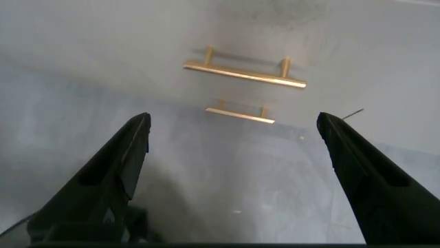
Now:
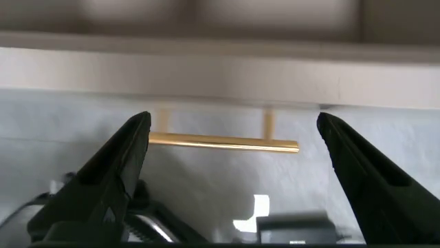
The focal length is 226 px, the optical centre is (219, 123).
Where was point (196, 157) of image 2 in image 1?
[199, 197]
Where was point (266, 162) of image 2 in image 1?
[265, 212]
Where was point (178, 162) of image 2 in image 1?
[181, 198]
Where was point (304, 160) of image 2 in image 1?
[304, 217]
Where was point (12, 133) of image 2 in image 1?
[38, 147]
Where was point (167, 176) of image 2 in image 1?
[168, 211]
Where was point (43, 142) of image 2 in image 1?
[62, 160]
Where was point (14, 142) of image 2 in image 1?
[38, 156]
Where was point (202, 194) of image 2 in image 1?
[198, 236]
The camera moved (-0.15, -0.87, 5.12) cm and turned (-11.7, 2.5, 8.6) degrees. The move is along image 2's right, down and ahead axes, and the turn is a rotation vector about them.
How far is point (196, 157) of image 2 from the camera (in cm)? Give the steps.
Match in image 1: (199, 197)
Lens distortion: small
Corrected for the turn = (199, 197) rotated by (11.7, -2.5, -8.6) degrees = (198, 152)
Parallax in y = 152 - 157 = -5 px, too small to triangulate
Depth by eye: about 62.9 cm
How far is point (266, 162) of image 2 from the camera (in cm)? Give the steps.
Match in image 1: (265, 212)
Lens distortion: small
Corrected for the turn = (265, 212) rotated by (11.7, -2.5, -8.6) degrees = (261, 155)
Parallax in y = 155 - 162 = -7 px, too small to triangulate
Depth by eye: about 62.1 cm
